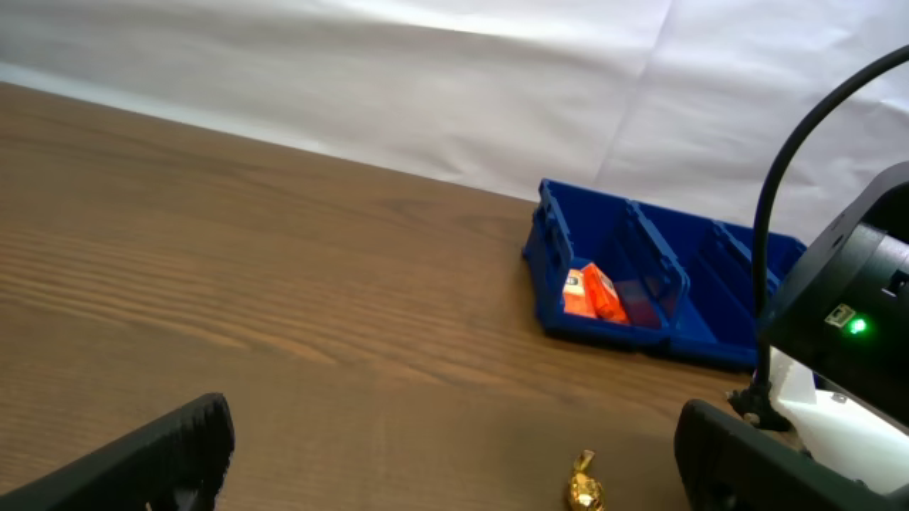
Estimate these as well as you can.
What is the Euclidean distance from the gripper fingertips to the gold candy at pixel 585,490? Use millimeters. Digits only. 213
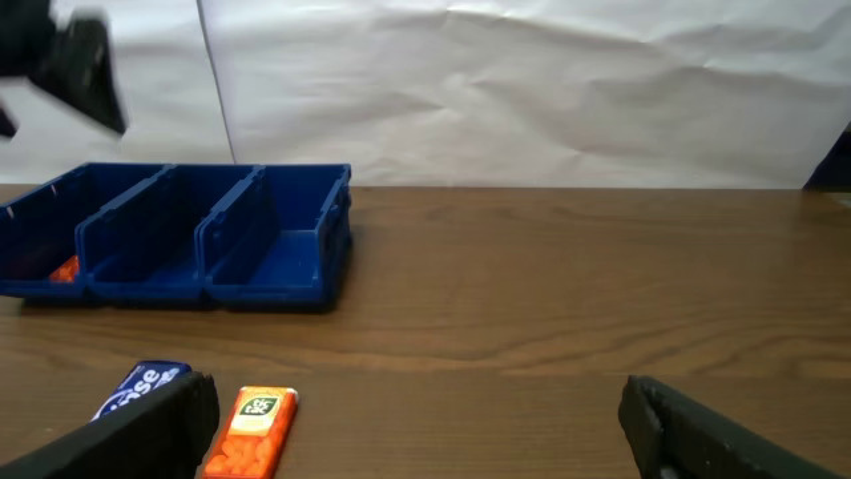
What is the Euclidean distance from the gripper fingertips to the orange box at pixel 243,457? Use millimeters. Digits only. 205
